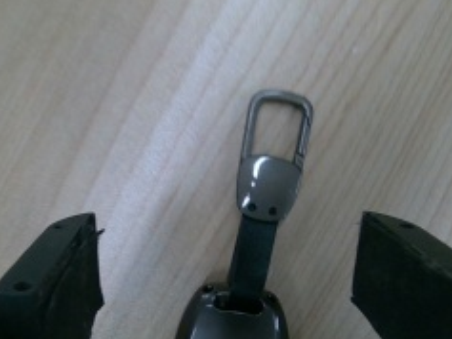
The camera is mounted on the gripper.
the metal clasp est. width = 2 centimeters
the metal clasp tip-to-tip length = 4 centimeters
